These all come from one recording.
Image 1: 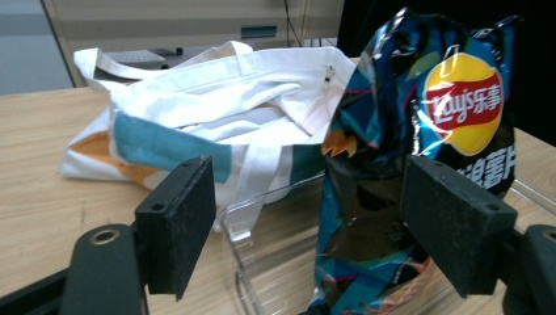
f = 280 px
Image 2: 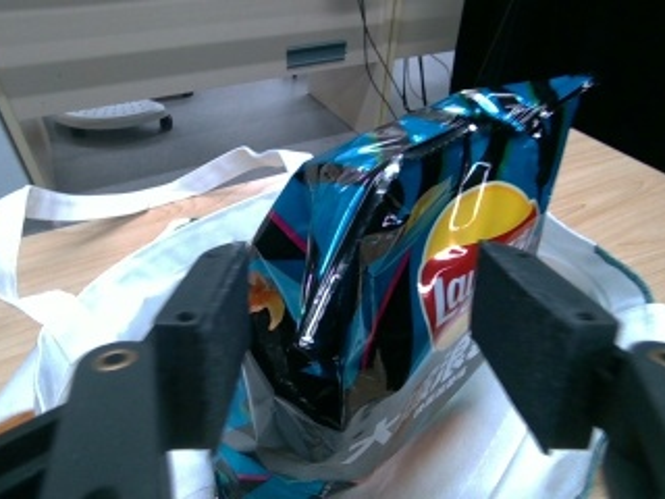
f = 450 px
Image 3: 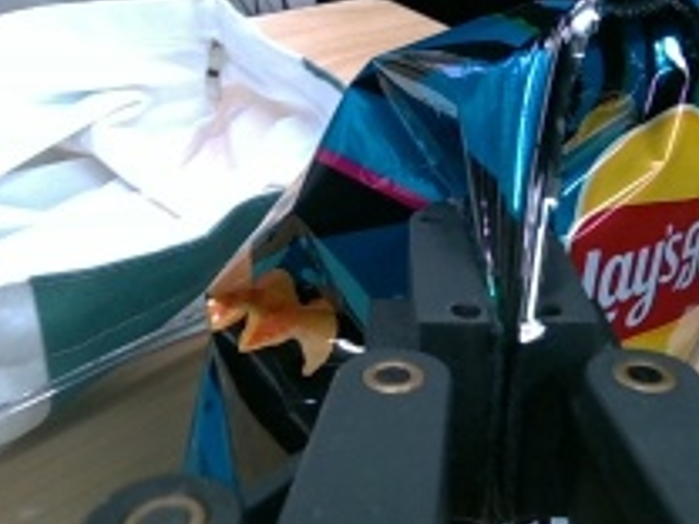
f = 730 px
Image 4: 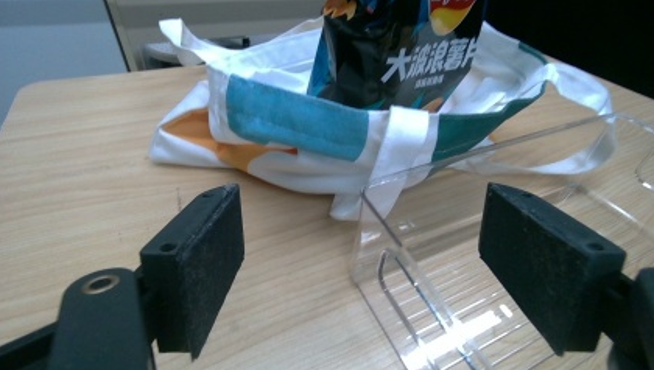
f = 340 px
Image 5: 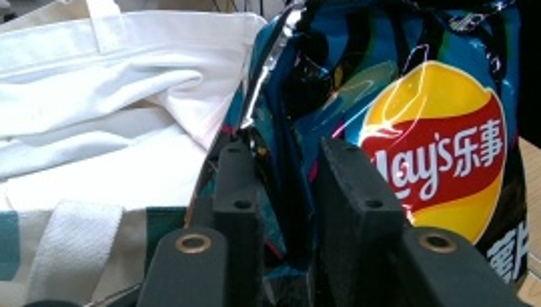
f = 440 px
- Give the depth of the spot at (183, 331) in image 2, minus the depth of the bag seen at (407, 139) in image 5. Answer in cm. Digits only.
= -6.6
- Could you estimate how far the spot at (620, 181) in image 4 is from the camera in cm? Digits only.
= 30.0
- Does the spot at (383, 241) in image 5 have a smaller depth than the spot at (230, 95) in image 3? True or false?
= true
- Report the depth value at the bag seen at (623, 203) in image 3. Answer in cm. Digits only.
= 12.2
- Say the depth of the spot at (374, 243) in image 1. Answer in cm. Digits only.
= 15.7
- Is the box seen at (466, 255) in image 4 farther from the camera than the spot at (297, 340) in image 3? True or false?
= true
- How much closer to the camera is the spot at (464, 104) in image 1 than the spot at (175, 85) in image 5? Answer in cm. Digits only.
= 21.0
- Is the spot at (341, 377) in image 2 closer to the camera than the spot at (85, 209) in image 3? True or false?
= true
